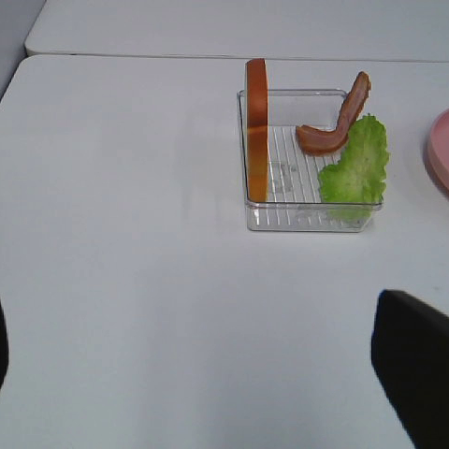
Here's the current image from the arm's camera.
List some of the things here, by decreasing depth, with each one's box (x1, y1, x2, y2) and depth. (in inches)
1. brown sausage: [296, 71, 371, 155], 22.4 in
2. green lettuce leaf: [318, 115, 389, 203], 19.6 in

